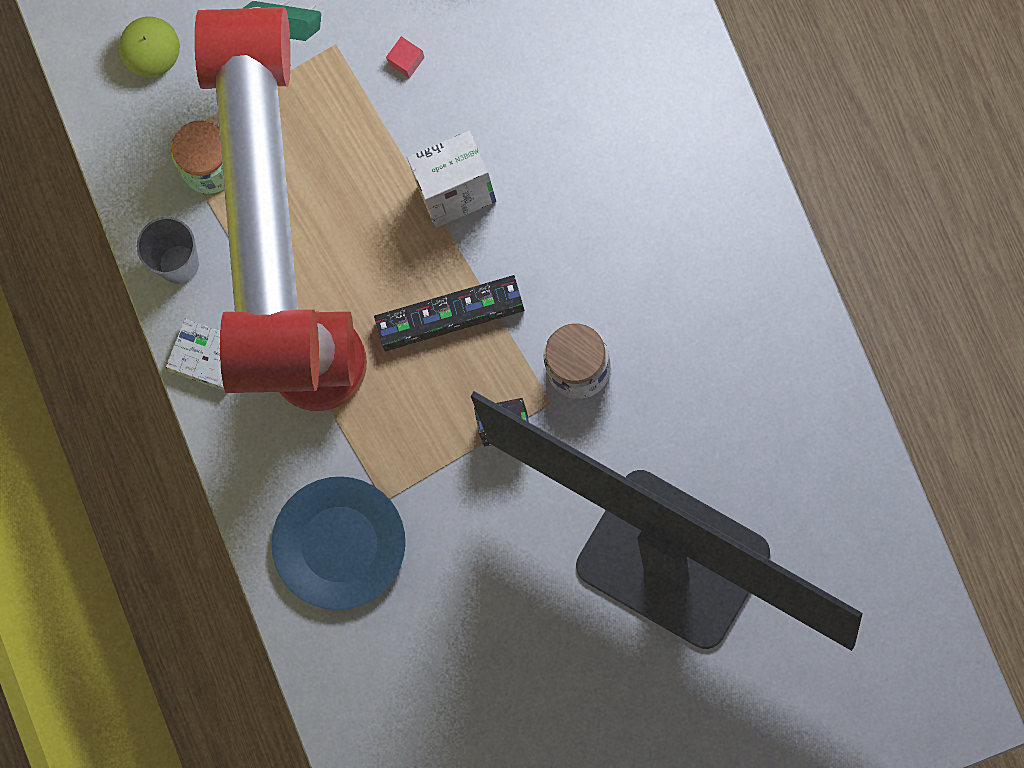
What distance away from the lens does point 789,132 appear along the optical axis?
18.965 feet

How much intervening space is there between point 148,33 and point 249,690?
3.886ft

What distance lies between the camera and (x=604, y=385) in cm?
490.2

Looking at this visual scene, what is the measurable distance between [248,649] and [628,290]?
1081 mm

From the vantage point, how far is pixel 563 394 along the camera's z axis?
16.077 feet

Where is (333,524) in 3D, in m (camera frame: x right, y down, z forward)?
(-0.238, 0.187, 4.891)

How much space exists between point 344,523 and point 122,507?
0.929 m

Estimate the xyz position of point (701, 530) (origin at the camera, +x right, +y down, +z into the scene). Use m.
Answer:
(0.227, 0.176, 4.402)

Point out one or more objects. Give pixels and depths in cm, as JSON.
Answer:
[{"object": "box", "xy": [449, 313], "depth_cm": 489.8}]

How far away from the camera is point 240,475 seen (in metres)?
4.919

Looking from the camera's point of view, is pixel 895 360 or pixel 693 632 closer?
pixel 693 632

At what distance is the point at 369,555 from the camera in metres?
4.880

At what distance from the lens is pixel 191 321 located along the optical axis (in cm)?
493.3

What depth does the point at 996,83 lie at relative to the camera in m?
5.774

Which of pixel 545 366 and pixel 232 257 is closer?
pixel 232 257

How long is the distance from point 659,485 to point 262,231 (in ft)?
2.393

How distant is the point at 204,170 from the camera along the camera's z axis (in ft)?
16.041

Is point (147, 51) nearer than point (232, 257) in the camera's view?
No
